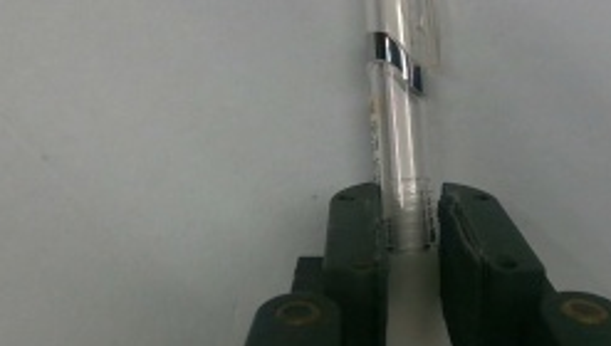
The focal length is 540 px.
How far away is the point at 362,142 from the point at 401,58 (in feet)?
0.062

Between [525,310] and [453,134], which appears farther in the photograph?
[453,134]

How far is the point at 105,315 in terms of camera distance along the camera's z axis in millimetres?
113

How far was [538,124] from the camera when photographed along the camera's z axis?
0.114 m

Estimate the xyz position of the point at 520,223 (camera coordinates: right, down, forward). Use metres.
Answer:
(0.047, 0.011, 0.113)

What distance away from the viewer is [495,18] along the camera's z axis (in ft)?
0.378

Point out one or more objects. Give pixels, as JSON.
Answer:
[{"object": "see-through barrel", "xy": [397, 112]}]

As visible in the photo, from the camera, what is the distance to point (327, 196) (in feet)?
0.374

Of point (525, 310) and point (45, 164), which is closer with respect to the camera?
point (525, 310)

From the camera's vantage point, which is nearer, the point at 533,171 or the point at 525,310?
the point at 525,310

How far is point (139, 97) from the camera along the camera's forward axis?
0.376ft

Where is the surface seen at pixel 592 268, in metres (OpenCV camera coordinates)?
(0.064, 0.021, 0.113)

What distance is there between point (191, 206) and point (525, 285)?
6.9 cm

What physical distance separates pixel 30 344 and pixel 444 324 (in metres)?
0.083

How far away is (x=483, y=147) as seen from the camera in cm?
11.4

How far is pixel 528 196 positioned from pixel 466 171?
15 millimetres

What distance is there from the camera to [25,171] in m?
0.114

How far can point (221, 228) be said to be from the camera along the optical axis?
0.373 feet
